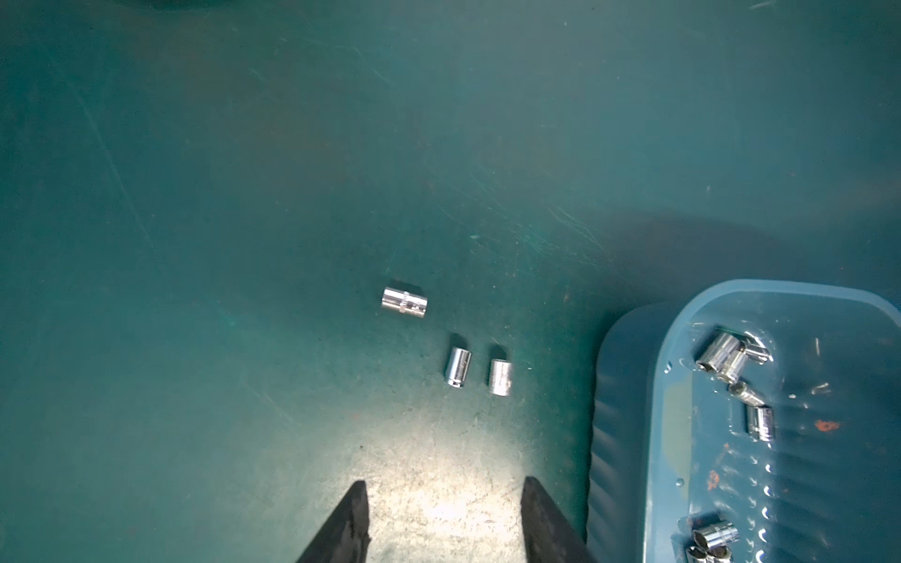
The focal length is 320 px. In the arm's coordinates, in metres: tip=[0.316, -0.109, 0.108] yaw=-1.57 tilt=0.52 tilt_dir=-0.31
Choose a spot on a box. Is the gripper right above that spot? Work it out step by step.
Box: at (619, 413)
Where the gripper would land: (420, 387)
Gap right in the picture ≈ 0.102 m
Gap up in the picture ≈ -0.009 m
Picture right, in the arm's axes = (cos(yaw), sin(yaw)) = (cos(-1.57), sin(-1.57)) = (0.001, -1.000)
Picture up, in the arm's axes = (-sin(yaw), cos(yaw)) = (1.000, 0.001)
Move = gap right * picture right + gap up * picture up = 0.102 * (0.001, -1.000) + (-0.009) * (1.000, 0.001) = (-0.009, -0.102) m
New position = tip + move = (0.316, -0.109) + (-0.009, -0.102) = (0.307, -0.211) m
Distance to move = sqrt((-0.009)^2 + (-0.102)^2) = 0.102 m
Lined up (within 0.02 m)? 0.102 >= 0.02, so no
